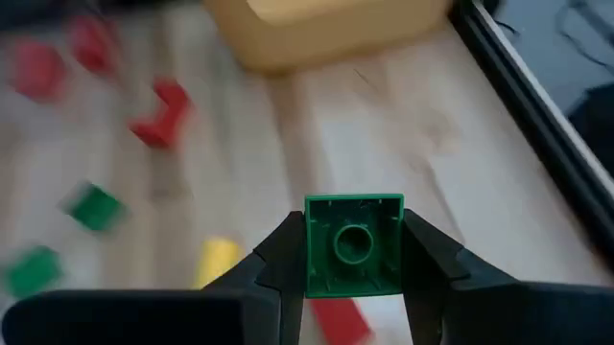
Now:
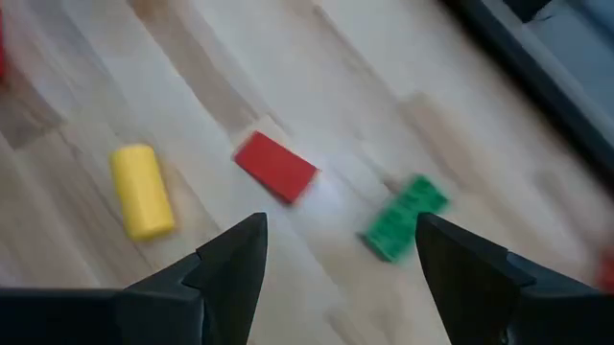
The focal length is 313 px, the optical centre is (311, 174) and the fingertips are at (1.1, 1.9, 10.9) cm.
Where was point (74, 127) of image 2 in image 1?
[195, 206]
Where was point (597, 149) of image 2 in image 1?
out of view
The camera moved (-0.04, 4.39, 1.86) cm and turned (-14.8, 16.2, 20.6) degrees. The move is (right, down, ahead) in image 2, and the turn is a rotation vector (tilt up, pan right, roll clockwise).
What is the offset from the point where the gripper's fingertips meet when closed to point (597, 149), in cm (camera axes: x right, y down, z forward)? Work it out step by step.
Match in image 1: out of view, so can't triangulate
Estimated depth ≈ 25.2 cm
Right of the camera ≈ 23.4 cm
Down from the camera ≈ -2.1 cm
Offset = (right, down, depth) - fingertips = (23.4, -2.1, 25.2) - (1.1, 1.9, 10.9) = (22.3, -4.0, 14.3) cm
Is that point where the fingertips would close? no
